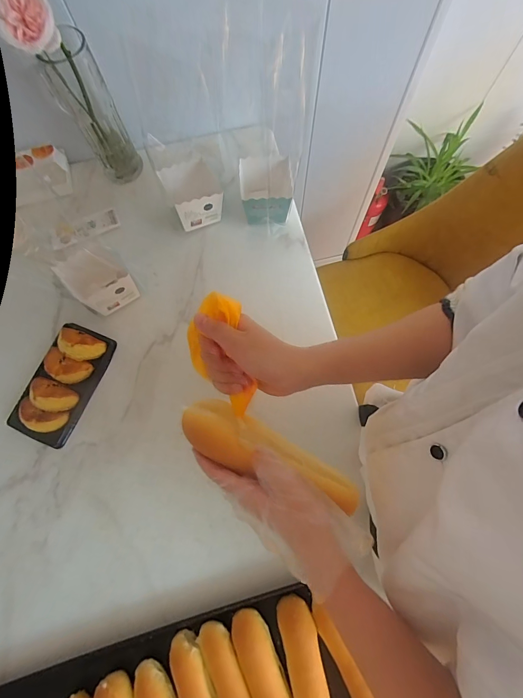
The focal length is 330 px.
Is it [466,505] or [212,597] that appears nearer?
[466,505]

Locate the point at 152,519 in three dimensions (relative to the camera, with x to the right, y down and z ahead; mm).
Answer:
(-167, 260, 512)

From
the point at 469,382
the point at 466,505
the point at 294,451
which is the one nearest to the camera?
the point at 466,505

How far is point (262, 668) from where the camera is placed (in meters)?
0.435

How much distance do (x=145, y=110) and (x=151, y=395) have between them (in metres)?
0.512

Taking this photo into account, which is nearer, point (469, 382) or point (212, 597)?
point (469, 382)

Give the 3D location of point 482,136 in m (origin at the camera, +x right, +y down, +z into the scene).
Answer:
(0.765, -0.734, 1.157)

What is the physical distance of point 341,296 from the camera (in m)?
0.889

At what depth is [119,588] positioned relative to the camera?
48.1 centimetres

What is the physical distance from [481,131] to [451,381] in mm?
1310

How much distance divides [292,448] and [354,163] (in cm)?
102.9

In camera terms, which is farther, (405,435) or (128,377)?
(128,377)

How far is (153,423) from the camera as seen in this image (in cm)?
55.1

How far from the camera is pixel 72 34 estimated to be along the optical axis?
497 millimetres

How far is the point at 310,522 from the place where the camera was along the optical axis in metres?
0.255

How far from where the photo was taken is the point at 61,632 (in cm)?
45.7

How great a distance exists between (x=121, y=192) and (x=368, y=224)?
0.933 m

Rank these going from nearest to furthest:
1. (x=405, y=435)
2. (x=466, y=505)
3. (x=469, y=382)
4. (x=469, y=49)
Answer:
(x=466, y=505) < (x=469, y=382) < (x=405, y=435) < (x=469, y=49)

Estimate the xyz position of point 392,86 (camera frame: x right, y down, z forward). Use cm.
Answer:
(31.6, -63.3, 80.7)

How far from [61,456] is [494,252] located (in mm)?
970

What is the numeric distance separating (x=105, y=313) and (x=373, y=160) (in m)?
0.943

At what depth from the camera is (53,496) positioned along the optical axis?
1.688 feet

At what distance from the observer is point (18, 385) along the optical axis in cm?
56.3
